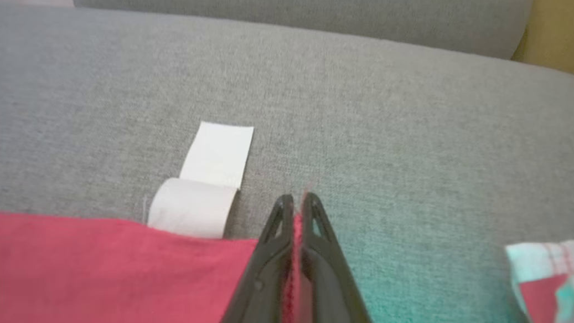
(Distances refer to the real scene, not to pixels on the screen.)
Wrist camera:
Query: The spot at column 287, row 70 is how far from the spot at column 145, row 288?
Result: Estimated: 13.8cm.
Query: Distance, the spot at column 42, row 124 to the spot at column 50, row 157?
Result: Approximately 2.5cm.
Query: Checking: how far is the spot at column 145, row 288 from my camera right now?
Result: That's 8.6cm.
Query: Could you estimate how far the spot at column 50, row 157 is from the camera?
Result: Estimated at 12.8cm.
